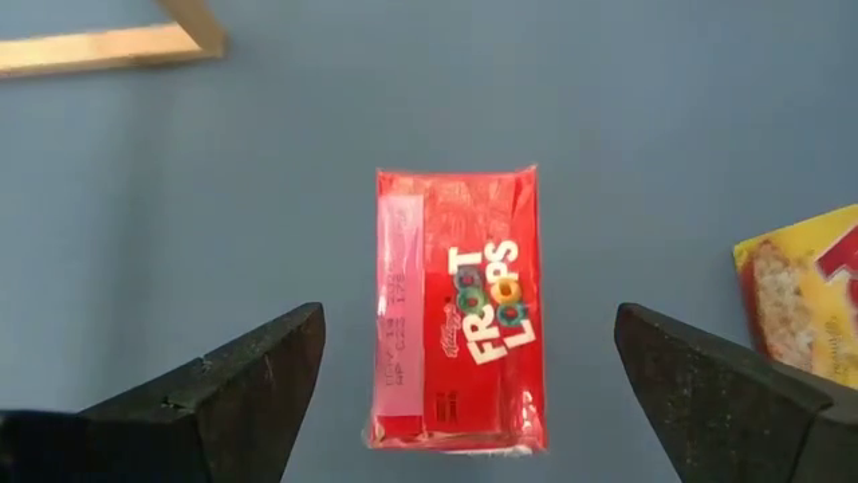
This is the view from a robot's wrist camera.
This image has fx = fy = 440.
The horizontal and vertical correction to target the red cereal box located at (460, 383) is zero centimetres left and one centimetre down.
The yellow box located at (797, 262) lies roughly fifteen centimetres from the fingertips.
